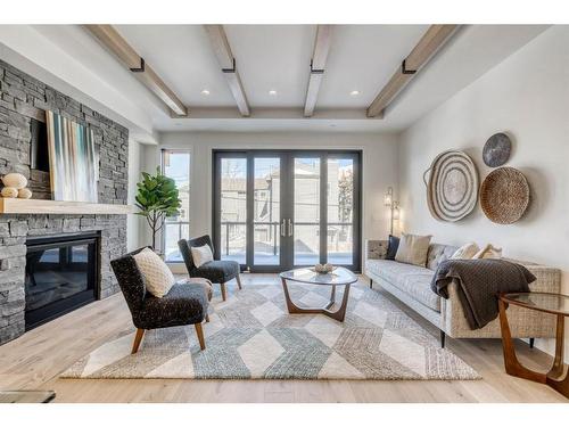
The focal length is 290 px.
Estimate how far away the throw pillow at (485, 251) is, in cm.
260.5
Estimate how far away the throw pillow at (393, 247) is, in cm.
430.3
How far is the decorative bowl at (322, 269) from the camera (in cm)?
346.3
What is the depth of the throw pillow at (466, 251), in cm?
285.7
